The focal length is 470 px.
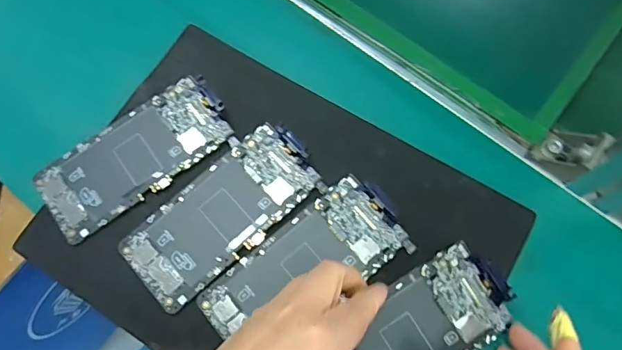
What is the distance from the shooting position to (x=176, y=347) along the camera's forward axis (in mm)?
347

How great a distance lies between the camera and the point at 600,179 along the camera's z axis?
1.184 ft

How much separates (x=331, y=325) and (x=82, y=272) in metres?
0.219

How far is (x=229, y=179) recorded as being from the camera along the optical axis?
382mm

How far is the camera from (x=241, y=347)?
0.260 meters

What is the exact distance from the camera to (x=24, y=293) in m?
0.674

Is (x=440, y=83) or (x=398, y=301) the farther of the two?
(x=440, y=83)

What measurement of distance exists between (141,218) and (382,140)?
0.690 feet

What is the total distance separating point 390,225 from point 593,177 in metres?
0.159

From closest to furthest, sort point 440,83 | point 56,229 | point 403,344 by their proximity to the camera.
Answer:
point 403,344, point 56,229, point 440,83

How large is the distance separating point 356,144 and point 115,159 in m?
0.203

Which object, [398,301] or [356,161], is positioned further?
[356,161]

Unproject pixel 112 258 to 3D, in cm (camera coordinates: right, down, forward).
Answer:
(-15.7, 6.6, 36.5)

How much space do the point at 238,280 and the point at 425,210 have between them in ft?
0.521

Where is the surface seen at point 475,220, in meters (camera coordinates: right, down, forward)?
(0.132, 0.036, 0.376)

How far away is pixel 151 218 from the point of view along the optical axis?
0.374m

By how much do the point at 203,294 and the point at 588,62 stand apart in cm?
37.7

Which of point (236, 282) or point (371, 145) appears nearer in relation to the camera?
point (236, 282)

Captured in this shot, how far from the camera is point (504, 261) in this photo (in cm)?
37.0

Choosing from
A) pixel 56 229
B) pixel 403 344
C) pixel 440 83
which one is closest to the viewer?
pixel 403 344

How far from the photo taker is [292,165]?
38.4 cm

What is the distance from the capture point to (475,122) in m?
0.420

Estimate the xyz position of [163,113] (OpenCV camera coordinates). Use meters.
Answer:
(-0.127, -0.053, 0.399)
